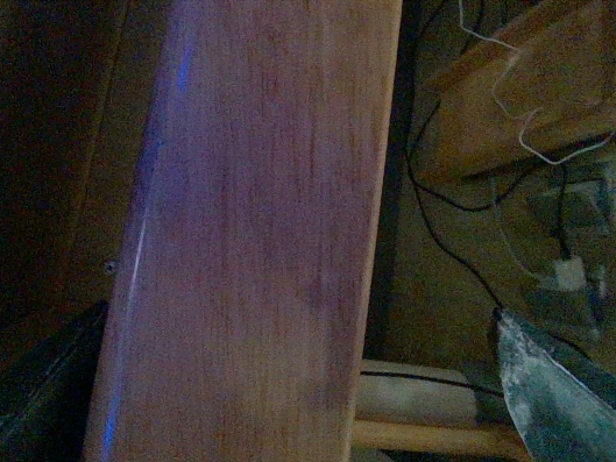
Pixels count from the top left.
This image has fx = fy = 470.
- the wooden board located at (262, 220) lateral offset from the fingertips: left by 0.3 in
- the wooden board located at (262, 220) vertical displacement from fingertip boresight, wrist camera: up by 1.2 in
